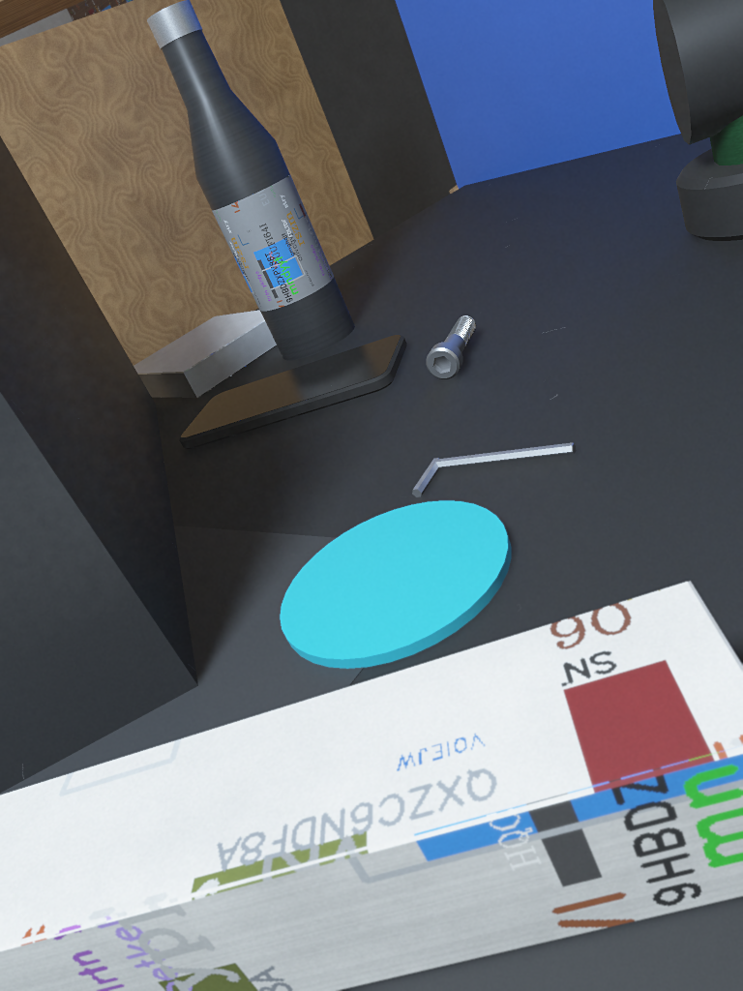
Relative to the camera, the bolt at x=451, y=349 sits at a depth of 41.2 centimeters.
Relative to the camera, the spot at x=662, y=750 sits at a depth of 13.1 centimeters.
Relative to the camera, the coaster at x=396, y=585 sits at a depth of 26.7 centimeters.
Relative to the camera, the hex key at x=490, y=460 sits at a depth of 32.0 centimeters.
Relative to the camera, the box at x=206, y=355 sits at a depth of 59.6 centimeters.
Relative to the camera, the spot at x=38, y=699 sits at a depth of 25.5 centimeters.
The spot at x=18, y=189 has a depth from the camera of 48.5 centimeters.
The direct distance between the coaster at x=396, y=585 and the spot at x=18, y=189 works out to 38.5 centimeters.
